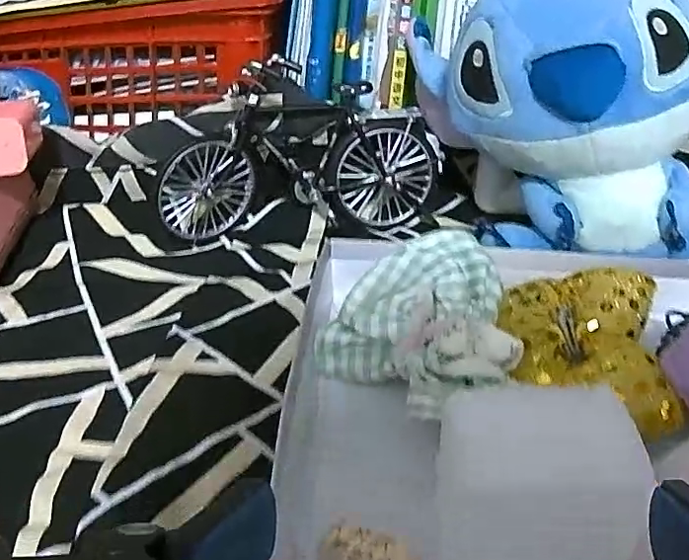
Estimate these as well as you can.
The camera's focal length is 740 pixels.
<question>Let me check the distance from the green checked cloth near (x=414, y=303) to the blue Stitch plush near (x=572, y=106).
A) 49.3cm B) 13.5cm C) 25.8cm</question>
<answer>B</answer>
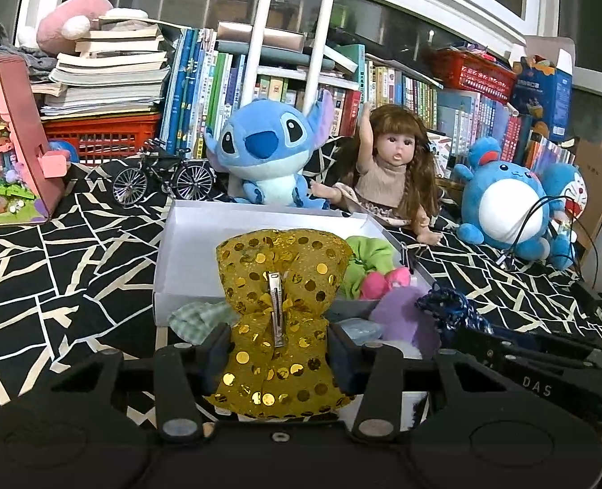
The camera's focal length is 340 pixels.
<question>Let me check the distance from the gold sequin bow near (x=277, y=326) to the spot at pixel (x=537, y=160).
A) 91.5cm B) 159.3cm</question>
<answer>A</answer>
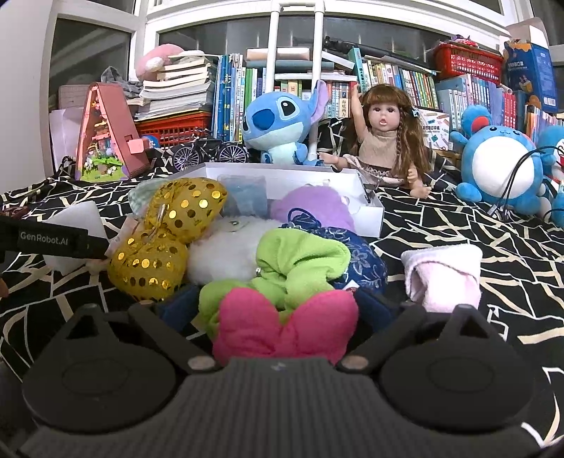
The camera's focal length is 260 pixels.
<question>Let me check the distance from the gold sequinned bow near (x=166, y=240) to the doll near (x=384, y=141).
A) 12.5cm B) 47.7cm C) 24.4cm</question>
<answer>B</answer>
